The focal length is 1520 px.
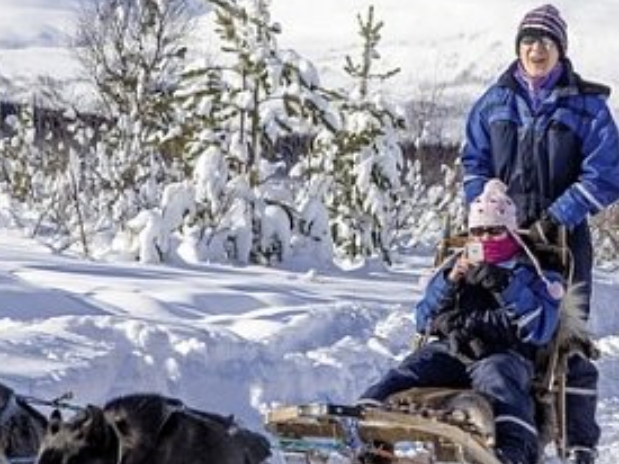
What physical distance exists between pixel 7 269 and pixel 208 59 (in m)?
8.07

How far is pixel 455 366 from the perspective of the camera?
8032mm

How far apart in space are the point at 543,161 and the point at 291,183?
1933 cm

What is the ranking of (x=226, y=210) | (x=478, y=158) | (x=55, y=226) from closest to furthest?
(x=478, y=158), (x=226, y=210), (x=55, y=226)

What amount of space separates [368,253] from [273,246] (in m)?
4.66

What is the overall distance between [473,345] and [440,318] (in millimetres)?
271

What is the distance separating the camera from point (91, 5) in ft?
104

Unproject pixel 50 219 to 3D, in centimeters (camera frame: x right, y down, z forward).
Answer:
(-514, -26, 3053)

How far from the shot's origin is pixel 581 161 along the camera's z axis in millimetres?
8404

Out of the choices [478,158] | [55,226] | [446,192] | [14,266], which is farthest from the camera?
[446,192]

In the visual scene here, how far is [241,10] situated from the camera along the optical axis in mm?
23634

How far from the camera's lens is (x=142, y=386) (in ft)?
32.3

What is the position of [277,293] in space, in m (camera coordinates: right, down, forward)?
(-0.34, 0.68, 16.84)

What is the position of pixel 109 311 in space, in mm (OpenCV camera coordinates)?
(-1744, 691, 13421)

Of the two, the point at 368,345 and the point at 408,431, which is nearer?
the point at 408,431

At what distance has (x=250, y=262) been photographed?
23.6 m

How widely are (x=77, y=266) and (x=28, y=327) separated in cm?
793

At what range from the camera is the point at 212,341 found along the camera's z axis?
10926 mm

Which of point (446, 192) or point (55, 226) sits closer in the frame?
point (55, 226)

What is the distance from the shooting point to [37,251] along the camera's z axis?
2244 centimetres

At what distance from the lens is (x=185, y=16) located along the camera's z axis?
29132mm

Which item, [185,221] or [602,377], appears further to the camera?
[185,221]

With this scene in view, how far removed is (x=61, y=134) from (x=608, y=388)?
25.4 meters
